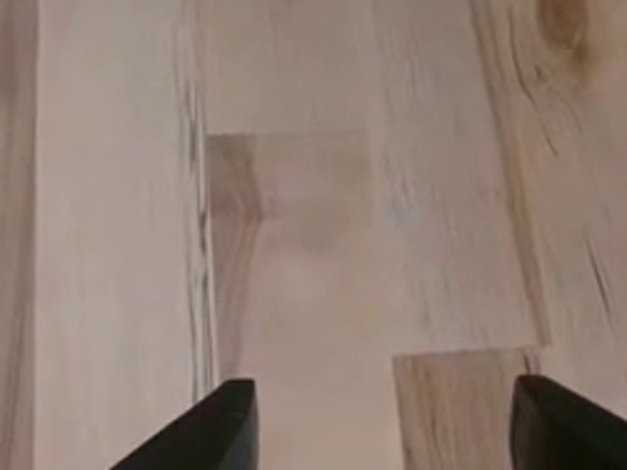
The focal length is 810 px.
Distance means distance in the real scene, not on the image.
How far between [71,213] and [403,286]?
8.9cm

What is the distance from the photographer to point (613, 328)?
218mm

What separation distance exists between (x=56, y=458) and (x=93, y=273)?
0.152 feet

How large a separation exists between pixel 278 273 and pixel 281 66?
0.06 metres

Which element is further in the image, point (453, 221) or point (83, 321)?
point (453, 221)

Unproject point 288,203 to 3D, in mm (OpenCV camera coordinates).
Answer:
(-7, -8, 220)

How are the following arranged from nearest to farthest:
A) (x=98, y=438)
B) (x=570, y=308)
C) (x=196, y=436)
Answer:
(x=196, y=436) < (x=98, y=438) < (x=570, y=308)

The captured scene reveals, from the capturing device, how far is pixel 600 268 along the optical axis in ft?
0.73

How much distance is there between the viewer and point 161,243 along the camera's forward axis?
0.21 metres

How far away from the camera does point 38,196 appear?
0.21 metres

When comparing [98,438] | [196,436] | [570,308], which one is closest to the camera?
[196,436]

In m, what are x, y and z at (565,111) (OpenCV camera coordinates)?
(0.074, -0.036, 0.240)

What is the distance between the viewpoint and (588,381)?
212 millimetres

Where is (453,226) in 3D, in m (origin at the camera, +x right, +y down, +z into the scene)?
(0.038, -0.002, 0.223)

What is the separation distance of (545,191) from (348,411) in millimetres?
85

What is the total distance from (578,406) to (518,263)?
13.0 centimetres

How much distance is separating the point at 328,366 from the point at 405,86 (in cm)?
8.5

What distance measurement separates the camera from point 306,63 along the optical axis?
236mm

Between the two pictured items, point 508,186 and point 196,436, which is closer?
point 196,436

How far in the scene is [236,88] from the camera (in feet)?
0.76

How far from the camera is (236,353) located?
204 mm

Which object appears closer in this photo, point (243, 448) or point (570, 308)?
point (243, 448)

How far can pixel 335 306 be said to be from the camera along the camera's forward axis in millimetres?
211
